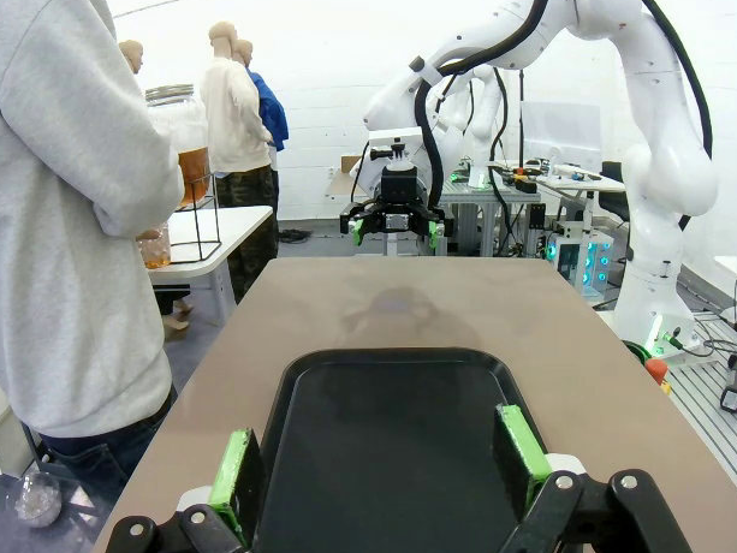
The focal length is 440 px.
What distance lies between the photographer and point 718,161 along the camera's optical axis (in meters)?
2.168

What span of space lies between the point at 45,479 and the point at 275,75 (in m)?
3.619

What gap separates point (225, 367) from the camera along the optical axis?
0.527 metres

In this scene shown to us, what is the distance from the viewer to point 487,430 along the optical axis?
1.350 feet

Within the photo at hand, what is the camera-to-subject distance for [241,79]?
79.77 inches

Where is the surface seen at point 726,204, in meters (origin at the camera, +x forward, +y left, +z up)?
(2.142, -2.360, 0.491)

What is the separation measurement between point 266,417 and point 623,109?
4.344 meters

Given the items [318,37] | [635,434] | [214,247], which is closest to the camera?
[635,434]

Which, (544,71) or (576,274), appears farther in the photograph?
(544,71)

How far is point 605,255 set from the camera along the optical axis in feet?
7.984

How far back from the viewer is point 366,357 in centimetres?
53.6

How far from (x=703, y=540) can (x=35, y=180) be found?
28.21 inches

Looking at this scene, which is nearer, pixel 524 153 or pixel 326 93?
pixel 524 153

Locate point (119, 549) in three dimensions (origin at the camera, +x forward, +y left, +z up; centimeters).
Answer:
(8.2, 6.3, -6.9)

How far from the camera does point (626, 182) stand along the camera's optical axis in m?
0.723

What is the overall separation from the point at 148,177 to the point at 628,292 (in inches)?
31.63

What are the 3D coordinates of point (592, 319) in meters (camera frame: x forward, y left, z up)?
(0.630, -0.357, -0.066)

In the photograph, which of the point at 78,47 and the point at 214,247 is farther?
the point at 214,247

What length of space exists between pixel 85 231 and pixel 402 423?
0.411 metres

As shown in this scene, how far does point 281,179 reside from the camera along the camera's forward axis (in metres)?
3.992

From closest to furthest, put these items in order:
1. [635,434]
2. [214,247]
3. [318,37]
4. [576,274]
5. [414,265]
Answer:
1. [635,434]
2. [414,265]
3. [214,247]
4. [576,274]
5. [318,37]

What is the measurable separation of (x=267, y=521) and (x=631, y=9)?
740 millimetres

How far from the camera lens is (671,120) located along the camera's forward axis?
539 millimetres
